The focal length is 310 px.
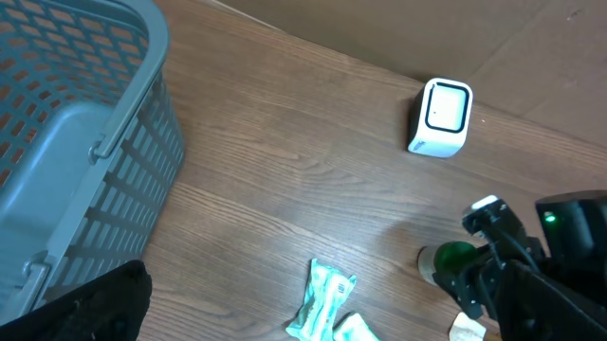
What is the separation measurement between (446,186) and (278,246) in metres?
0.334

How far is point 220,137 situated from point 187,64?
0.566ft

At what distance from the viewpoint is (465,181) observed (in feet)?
1.938

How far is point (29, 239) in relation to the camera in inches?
18.43

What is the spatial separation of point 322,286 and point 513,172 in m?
0.445

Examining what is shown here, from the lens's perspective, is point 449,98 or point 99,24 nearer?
point 99,24

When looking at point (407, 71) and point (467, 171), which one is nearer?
point (467, 171)

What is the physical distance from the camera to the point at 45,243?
1.538 ft

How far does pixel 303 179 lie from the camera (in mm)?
556

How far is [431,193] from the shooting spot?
0.574 m

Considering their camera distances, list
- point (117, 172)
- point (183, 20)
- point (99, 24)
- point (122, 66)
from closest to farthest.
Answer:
point (117, 172) → point (99, 24) → point (122, 66) → point (183, 20)

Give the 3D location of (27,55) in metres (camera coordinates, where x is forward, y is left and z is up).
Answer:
(0.415, 0.378, 0.158)

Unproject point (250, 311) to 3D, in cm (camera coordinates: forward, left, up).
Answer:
(48.1, 8.5, -21.9)

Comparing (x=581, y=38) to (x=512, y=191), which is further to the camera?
(x=512, y=191)

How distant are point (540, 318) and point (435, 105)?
1.728 ft

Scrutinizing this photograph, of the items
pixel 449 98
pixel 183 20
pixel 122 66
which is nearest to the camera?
pixel 122 66

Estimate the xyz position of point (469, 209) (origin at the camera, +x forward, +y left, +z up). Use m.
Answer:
(0.381, -0.205, -0.047)

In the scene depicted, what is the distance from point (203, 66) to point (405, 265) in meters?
0.531

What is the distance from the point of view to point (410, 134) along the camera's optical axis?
599mm

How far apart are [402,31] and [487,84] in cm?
20.7

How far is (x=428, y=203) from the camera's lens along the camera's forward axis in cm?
56.8

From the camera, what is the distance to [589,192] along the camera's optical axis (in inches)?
10.91

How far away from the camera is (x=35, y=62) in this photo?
0.429 metres
